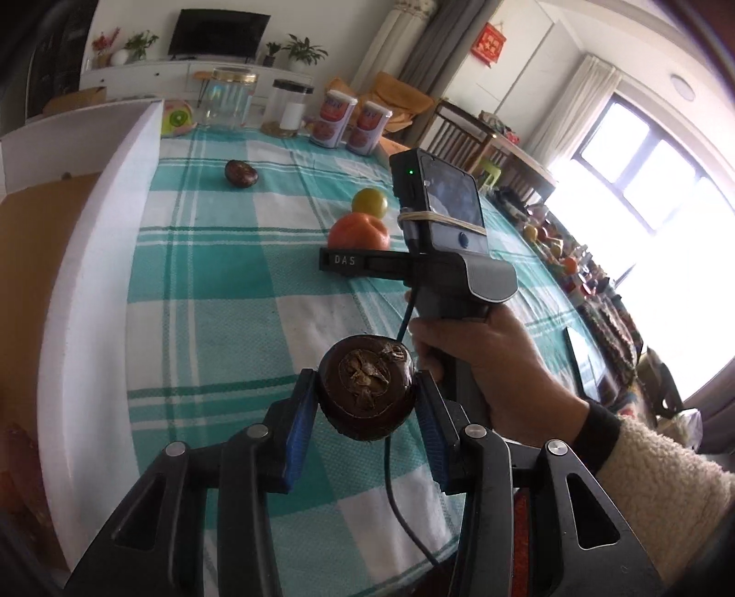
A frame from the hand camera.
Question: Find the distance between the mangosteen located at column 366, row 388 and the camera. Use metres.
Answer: 0.106

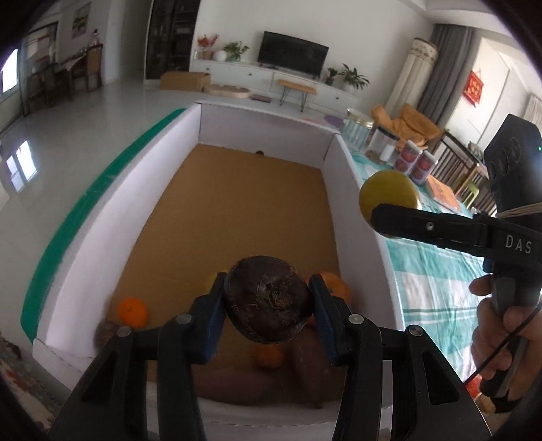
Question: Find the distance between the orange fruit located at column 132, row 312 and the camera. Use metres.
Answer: 0.161

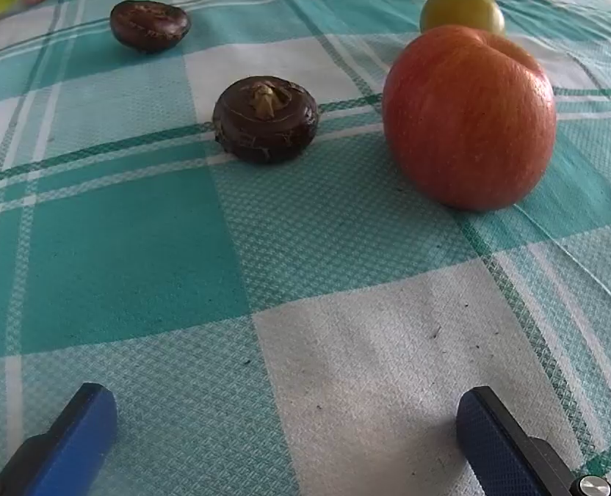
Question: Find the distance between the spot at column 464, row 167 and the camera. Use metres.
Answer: 0.138

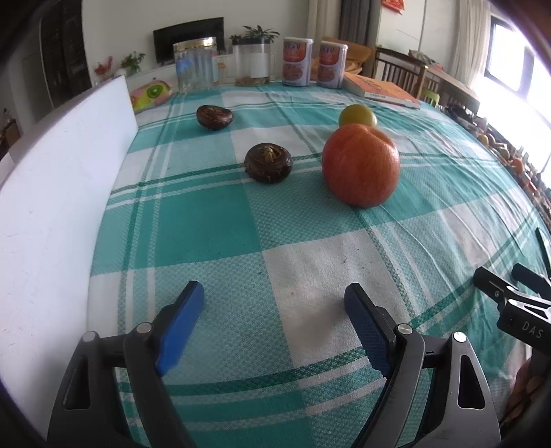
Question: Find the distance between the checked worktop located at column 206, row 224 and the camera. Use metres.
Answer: 0.149

